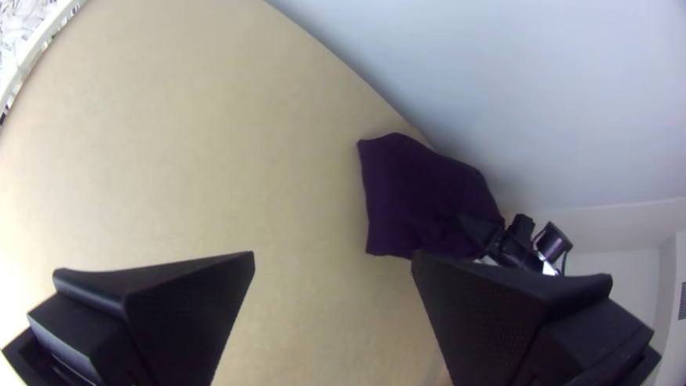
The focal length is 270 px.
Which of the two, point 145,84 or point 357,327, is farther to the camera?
point 357,327

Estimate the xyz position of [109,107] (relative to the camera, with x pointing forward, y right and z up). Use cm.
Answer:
(19.4, -24.6, 9.1)

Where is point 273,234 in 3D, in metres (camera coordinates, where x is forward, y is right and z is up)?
(0.327, -0.087, -0.052)

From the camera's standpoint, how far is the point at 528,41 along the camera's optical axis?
36.0 cm

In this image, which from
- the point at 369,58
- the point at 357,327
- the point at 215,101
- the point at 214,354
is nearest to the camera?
the point at 214,354

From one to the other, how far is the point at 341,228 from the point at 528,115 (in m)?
0.545

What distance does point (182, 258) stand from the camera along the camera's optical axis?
24.6 cm

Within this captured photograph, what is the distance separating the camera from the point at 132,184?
0.214 m

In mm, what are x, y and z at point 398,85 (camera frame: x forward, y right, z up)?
(595, 132, 254)

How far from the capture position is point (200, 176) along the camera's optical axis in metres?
0.268

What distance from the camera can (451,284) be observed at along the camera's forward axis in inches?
3.10

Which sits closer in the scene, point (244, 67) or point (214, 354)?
point (214, 354)

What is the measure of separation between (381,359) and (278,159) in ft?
1.380

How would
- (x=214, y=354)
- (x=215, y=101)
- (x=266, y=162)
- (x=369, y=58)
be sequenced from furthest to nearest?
1. (x=369, y=58)
2. (x=266, y=162)
3. (x=215, y=101)
4. (x=214, y=354)

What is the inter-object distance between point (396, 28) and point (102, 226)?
558 millimetres

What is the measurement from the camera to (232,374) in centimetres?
26.2

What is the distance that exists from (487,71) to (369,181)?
36.1 centimetres

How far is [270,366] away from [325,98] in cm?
40.5

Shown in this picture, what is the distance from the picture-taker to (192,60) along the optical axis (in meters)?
0.261

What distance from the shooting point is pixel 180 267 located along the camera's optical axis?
64 millimetres

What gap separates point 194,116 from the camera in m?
0.266

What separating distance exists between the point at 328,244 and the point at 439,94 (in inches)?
17.53

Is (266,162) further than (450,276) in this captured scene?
Yes
